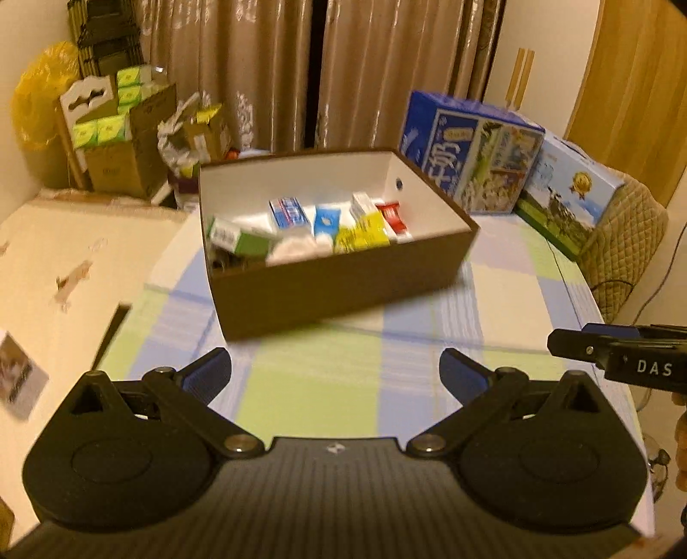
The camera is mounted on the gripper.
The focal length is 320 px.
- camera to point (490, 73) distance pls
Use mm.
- roughly 1114 millimeters
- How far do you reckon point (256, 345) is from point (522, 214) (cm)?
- roughly 64.1 centimeters
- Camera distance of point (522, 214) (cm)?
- roughly 65.0 centimeters
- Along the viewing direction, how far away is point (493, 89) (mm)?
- roughly 1067 millimeters
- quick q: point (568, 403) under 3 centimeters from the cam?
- no
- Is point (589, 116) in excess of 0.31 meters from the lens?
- yes
